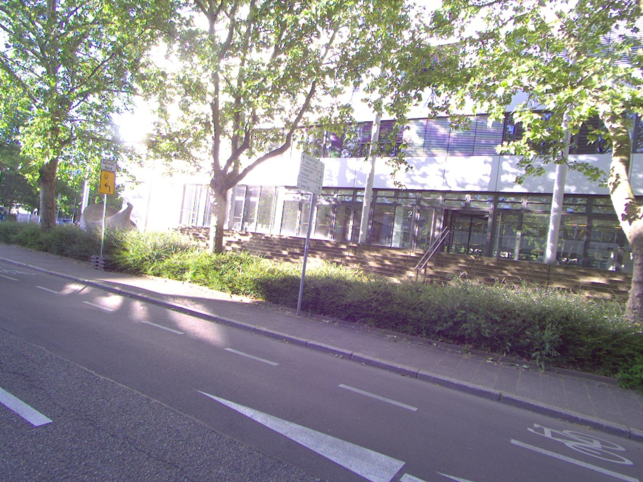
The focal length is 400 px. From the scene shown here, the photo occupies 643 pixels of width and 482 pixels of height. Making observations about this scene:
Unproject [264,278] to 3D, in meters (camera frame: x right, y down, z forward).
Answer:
(-1.48, 0.92, 10.13)

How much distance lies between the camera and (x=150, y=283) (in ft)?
36.6

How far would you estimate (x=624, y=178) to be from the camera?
7.97m

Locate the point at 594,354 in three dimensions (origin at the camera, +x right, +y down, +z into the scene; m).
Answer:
(4.54, 1.83, 6.82)

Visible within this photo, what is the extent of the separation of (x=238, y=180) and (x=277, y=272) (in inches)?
128

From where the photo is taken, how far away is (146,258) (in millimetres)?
12118

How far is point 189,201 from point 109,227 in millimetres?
15901

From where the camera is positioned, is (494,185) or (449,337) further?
(494,185)

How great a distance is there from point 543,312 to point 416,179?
49.4 feet

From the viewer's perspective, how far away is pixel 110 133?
1909 centimetres

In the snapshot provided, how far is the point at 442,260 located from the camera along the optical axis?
16.1 metres

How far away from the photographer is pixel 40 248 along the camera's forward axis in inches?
606

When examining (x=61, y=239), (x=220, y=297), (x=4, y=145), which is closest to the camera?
(x=220, y=297)

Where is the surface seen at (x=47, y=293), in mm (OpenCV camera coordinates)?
(-5850, 1081, 8124)

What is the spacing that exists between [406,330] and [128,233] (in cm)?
1040

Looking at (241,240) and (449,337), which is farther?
(241,240)

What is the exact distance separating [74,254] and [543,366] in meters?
14.8

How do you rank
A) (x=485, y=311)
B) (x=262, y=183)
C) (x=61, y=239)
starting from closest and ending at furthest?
1. (x=485, y=311)
2. (x=61, y=239)
3. (x=262, y=183)

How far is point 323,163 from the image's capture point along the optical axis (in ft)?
30.8

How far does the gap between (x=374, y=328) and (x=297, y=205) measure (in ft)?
62.1

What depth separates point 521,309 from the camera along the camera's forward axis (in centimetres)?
776

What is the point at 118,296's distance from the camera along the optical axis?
9332 millimetres

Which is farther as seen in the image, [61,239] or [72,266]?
[61,239]
